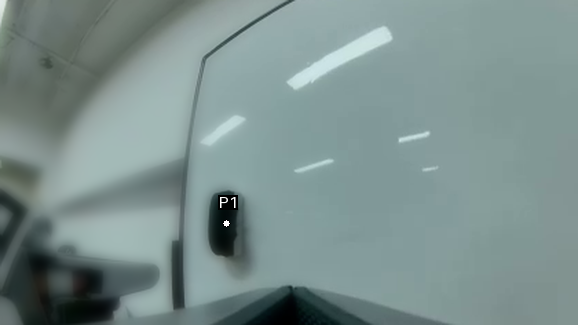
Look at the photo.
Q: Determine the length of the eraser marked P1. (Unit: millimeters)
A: 111 mm.
